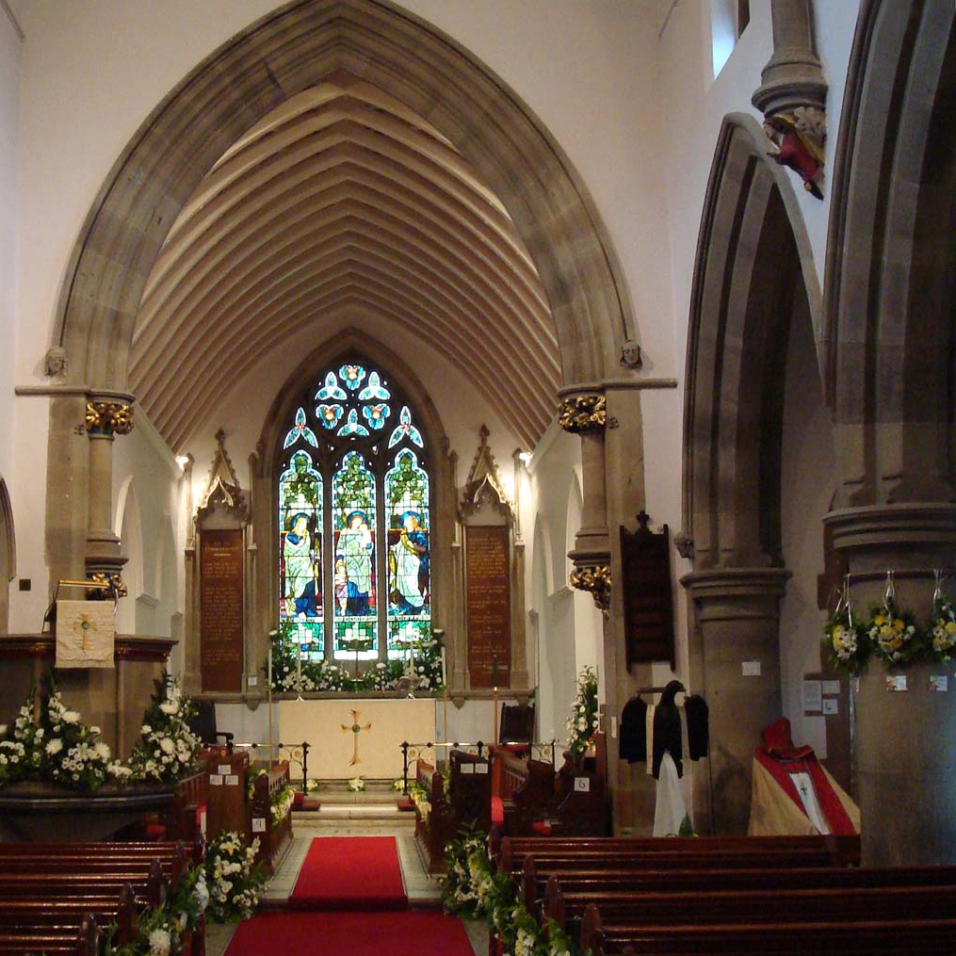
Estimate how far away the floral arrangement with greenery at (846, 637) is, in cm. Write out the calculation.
Edges: (833, 609), (860, 672)
Physical size ≈ 32.1 cm
Size in pixels = √((860 - 833)² + (672 - 609)²) = 69 px
Focal length ≈ 1470 px
Depth = focal length × physical size / size in pixels = 1470 × 32.1 / 69 = 683.9 cm
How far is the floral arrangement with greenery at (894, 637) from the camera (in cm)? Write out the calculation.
Edges: (892, 600), (892, 667)
Physical size ≈ 31.0 cm
Size in pixels = 667 - 600 = 67 px
Depth = focal length × physical size / size in pixels = 1470 × 31.0 / 67 = 680.1 cm
